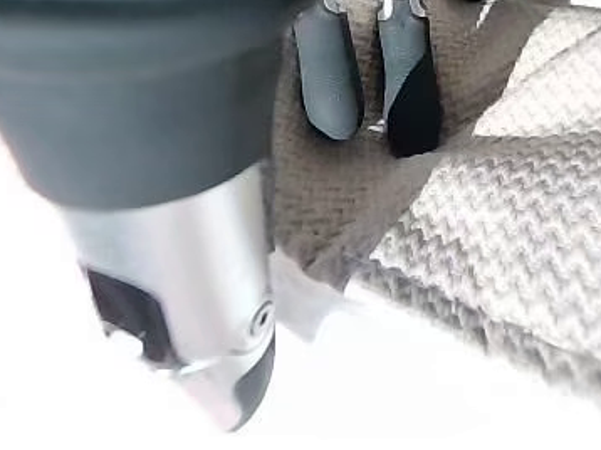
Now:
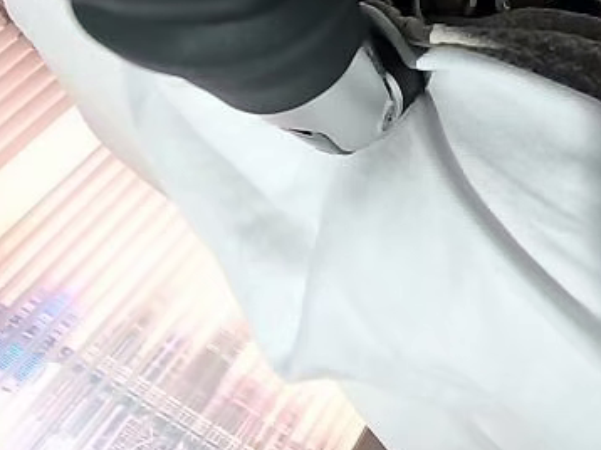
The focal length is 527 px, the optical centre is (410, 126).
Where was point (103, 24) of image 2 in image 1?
on the gripper
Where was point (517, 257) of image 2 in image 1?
out of view
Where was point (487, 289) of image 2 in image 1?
out of view
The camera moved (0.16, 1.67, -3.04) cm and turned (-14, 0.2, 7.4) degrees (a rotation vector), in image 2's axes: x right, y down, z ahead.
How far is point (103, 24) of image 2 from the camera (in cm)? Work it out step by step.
In image 1: it moves with the camera, so can't triangulate
Depth ≈ 6.5 cm
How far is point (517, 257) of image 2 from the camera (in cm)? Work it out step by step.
In image 1: out of view, so can't triangulate
Depth ≈ 10.5 cm
